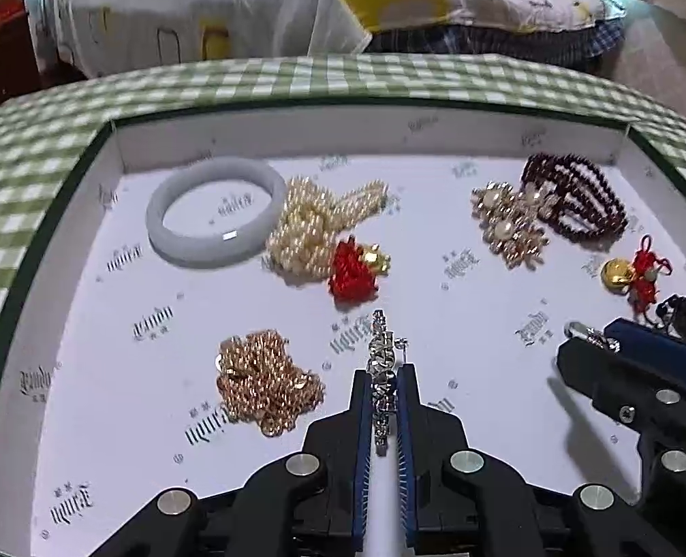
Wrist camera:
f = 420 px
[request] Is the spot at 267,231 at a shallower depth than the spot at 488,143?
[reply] Yes
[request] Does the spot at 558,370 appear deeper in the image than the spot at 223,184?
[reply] No
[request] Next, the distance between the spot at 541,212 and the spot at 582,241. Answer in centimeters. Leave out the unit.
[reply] 2.7
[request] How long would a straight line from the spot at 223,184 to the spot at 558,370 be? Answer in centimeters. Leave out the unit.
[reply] 17.8
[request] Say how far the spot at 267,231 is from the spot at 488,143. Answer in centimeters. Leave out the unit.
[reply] 14.4
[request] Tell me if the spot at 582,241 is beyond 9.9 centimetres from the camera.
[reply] Yes
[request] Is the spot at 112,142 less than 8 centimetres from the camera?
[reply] No
